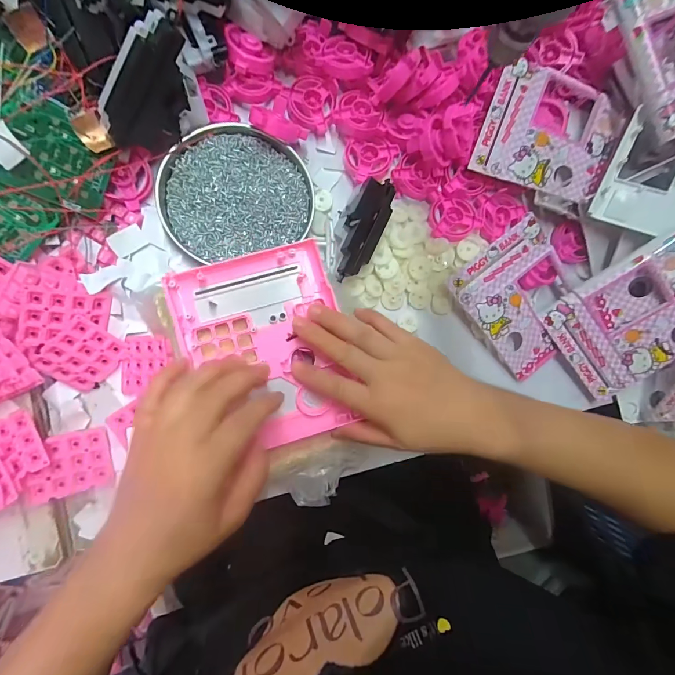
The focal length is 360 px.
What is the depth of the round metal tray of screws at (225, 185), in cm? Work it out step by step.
Edges: (154, 194), (314, 193)
Physical size ≈ 15.1 cm
Size in the image = √((314 - 154)² + (194 - 193)²) = 160 px
Depth = focal length × physical size / size in the image = 360 × 15.1 / 160 = 34.0 cm
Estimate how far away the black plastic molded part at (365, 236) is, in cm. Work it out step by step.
Edges: (386, 179), (338, 281)
Physical size ≈ 10.9 cm
Size in the image = √((386 - 338)² + (281 - 179)²) = 113 px
Depth = focal length × physical size / size in the image = 360 × 10.9 / 113 = 34.7 cm
